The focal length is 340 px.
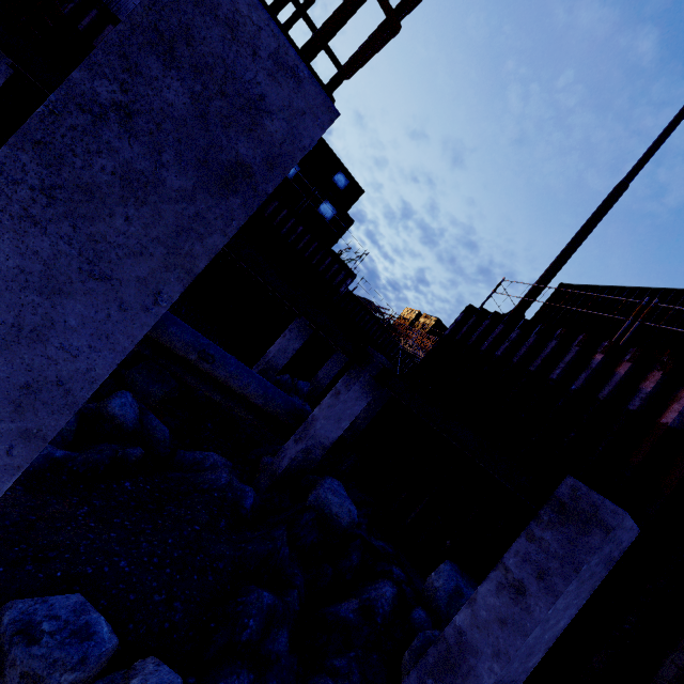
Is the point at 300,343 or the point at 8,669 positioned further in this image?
the point at 300,343

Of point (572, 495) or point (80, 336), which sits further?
point (572, 495)

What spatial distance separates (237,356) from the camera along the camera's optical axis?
16.0 meters

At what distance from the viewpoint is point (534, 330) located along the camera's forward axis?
8516mm

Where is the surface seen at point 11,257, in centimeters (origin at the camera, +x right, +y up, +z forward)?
(-101, 26, 105)

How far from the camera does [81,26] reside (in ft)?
36.7

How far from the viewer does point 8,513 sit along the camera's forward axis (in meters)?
4.16

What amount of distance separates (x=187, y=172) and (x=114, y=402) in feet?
24.2

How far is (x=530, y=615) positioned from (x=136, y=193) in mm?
4752

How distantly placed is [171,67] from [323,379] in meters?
18.1

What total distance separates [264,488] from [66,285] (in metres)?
7.48

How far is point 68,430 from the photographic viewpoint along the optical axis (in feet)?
19.9

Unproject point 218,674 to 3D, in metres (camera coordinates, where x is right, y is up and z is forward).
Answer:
(-1.33, -3.60, 3.69)

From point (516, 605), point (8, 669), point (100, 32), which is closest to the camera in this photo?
point (8, 669)

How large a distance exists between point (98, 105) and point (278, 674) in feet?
18.0

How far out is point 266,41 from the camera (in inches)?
45.2

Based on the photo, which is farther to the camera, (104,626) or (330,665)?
(330,665)

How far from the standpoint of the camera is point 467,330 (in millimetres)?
9938

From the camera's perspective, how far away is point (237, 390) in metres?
8.89

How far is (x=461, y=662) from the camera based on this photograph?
3.59m

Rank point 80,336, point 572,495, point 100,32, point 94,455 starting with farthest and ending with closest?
point 100,32 > point 94,455 > point 572,495 > point 80,336

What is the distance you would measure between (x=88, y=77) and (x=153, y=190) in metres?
0.33

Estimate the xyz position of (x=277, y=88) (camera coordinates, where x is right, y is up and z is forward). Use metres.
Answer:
(-0.23, 0.89, 1.20)
